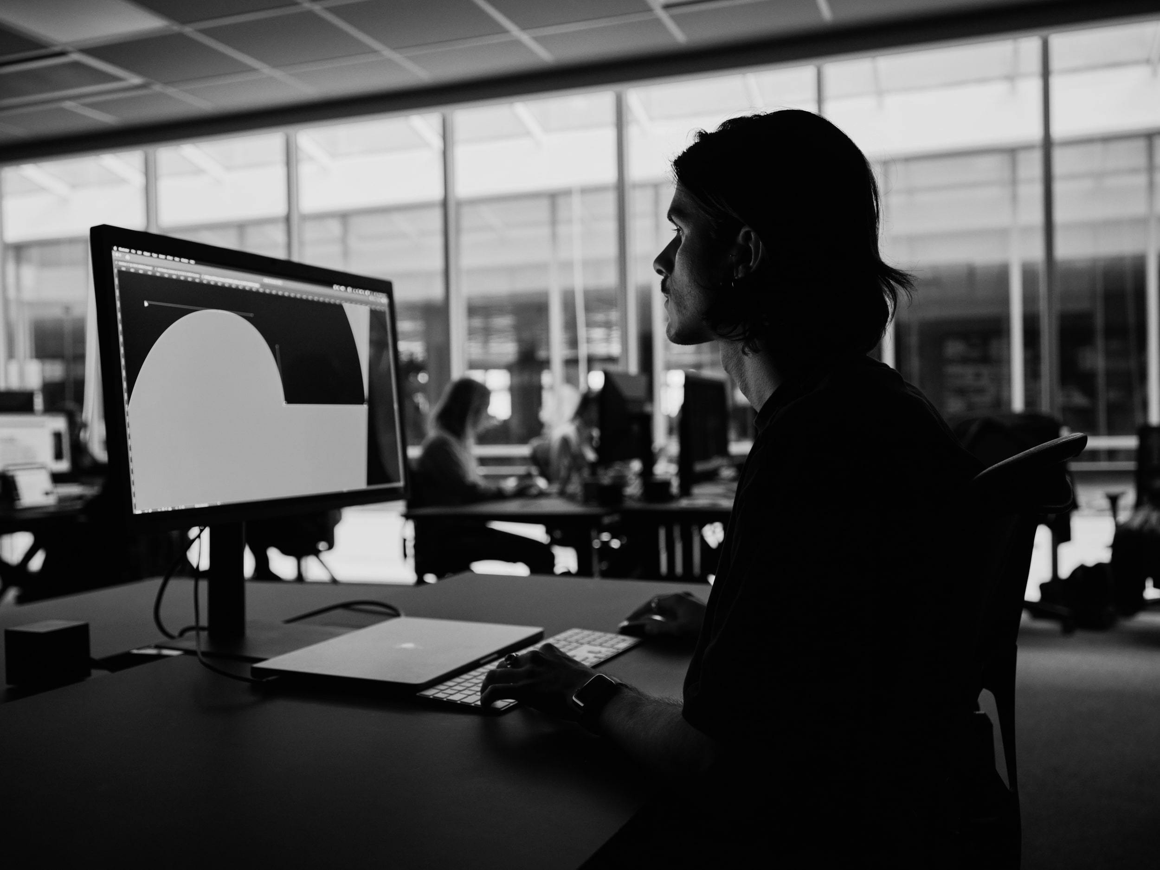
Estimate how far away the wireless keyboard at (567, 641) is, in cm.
121.1
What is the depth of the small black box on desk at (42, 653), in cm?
116.6
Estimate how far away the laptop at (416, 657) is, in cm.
117.9
